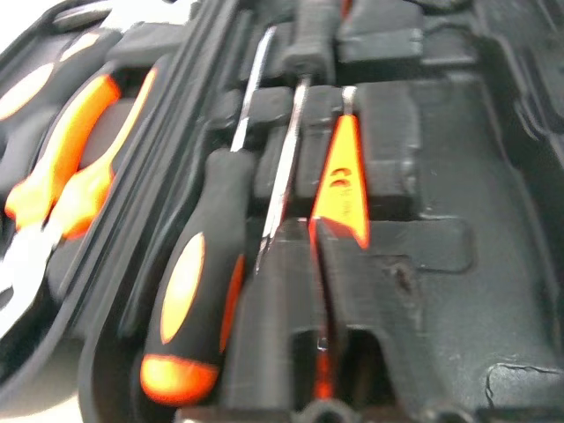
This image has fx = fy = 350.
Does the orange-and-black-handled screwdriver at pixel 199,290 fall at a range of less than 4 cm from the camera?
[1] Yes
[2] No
[2]
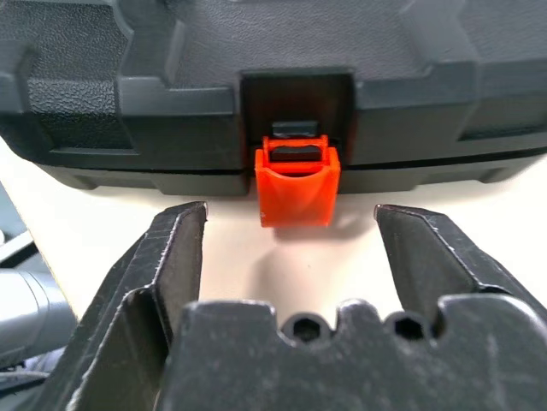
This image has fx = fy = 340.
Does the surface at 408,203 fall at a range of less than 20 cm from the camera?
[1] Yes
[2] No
[1]
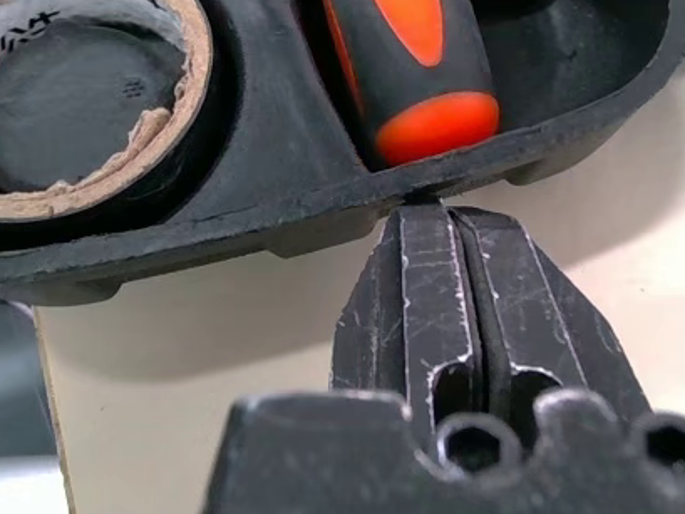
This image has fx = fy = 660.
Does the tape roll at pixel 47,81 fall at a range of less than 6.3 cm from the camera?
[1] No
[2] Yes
[1]
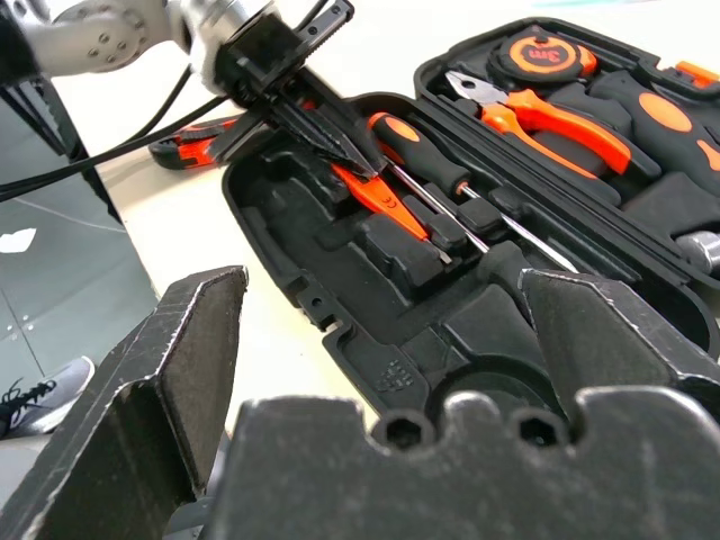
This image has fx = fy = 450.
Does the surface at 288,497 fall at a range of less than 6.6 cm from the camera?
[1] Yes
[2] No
[1]
